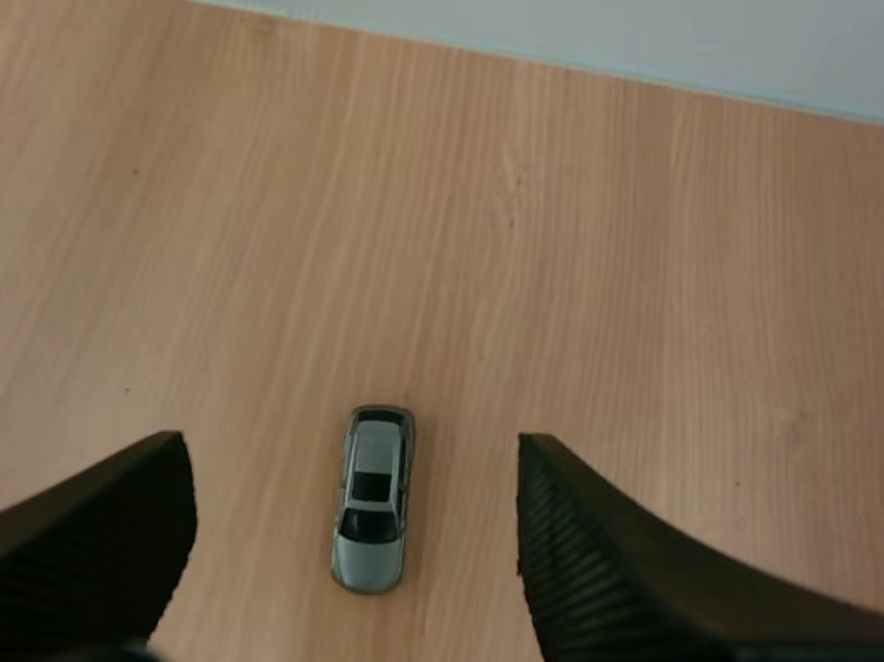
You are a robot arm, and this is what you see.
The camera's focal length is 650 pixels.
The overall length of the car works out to 67 mm.
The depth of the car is 240 mm.
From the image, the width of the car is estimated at 25 mm.
